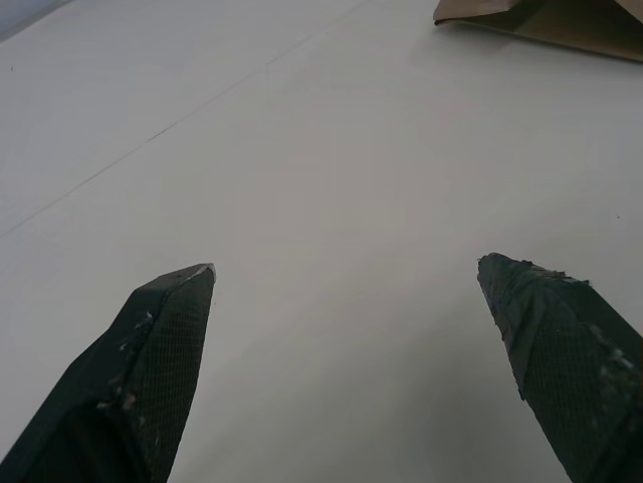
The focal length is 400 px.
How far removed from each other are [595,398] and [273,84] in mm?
274

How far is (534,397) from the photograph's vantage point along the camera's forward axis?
0.079m

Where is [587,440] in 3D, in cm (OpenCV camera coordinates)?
(4.3, 3.2, 6.4)

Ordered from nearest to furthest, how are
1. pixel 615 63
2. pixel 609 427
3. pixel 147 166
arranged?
pixel 609 427 < pixel 615 63 < pixel 147 166

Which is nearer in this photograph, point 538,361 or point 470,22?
point 538,361

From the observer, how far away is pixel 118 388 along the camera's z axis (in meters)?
0.057

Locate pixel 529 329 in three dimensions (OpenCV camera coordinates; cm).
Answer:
(4.1, 1.7, 7.9)

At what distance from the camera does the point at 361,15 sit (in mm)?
303

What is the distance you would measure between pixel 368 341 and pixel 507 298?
0.200ft

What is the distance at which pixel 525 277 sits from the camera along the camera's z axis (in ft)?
0.265

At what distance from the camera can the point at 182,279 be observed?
8.1 centimetres

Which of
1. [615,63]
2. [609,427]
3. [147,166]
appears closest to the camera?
[609,427]

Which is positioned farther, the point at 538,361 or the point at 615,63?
the point at 615,63

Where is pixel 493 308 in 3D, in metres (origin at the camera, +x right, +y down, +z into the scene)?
(0.041, 0.016, 0.096)

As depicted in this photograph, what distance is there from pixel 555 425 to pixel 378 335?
0.071 meters

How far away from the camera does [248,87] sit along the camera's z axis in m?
0.290

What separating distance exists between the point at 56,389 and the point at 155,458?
2.0cm

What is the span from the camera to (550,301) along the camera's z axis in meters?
0.072

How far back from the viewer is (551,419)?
2.89 inches

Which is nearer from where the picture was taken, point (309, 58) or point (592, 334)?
point (592, 334)

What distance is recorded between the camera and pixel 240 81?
29.7 cm

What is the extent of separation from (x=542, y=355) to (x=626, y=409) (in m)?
0.019
